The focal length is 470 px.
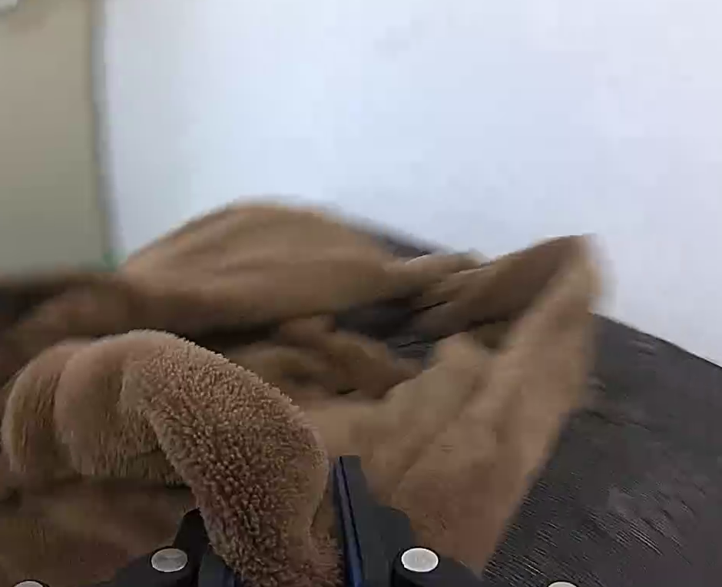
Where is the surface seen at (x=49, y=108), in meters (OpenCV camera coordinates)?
(-0.765, -0.496, 0.962)

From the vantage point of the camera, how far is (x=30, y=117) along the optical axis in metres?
0.932

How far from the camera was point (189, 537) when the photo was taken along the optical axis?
7.8cm

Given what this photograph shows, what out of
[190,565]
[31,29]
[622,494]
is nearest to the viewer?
[190,565]

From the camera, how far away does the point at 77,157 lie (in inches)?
42.20

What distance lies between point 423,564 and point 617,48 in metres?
0.587

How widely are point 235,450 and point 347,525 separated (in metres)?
0.027

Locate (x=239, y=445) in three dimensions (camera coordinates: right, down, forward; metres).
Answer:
(-0.022, 0.028, 0.084)

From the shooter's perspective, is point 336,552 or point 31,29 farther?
point 31,29

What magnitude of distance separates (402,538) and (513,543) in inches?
7.15

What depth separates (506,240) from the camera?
63.0 cm

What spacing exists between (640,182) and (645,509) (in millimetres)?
390

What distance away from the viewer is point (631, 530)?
0.236 metres

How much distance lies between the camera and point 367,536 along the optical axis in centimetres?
8.2

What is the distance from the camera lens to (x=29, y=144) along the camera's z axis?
0.953 m

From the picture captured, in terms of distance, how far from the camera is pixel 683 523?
24.0 centimetres

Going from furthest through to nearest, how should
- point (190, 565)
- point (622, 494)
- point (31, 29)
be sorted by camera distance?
point (31, 29) → point (622, 494) → point (190, 565)

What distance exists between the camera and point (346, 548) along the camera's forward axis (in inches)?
3.17

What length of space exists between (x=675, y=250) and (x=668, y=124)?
5.87 inches

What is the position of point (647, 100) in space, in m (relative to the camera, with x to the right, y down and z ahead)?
(0.340, -0.229, 0.454)

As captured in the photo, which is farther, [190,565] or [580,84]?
[580,84]
